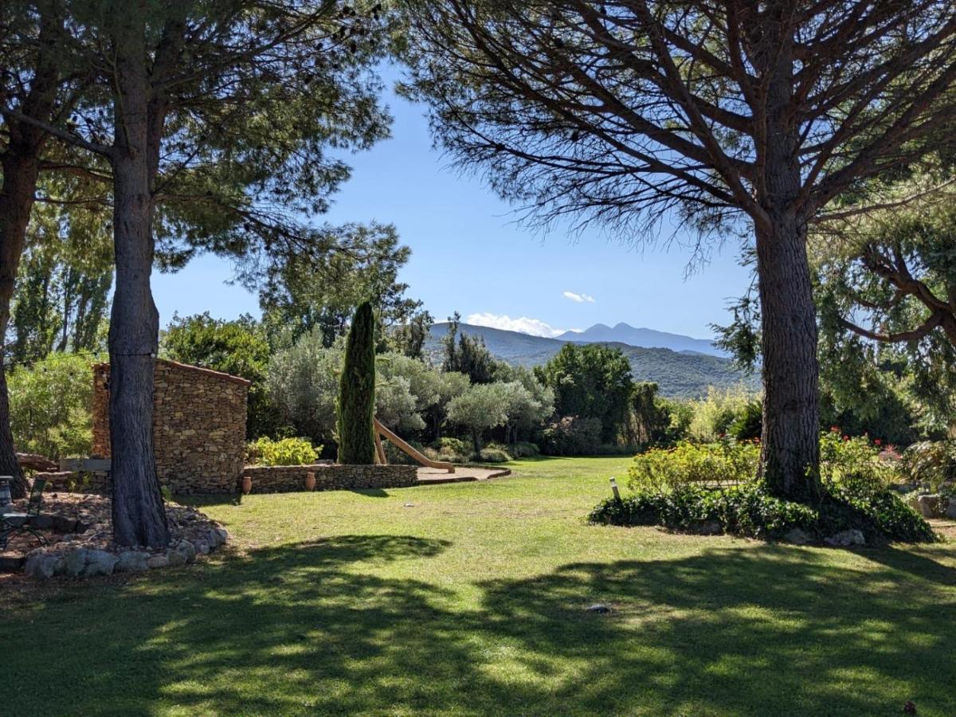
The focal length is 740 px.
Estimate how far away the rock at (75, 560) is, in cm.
655.9
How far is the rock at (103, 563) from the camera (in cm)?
663.3
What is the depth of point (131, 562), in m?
6.820
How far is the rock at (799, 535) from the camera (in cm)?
798.0
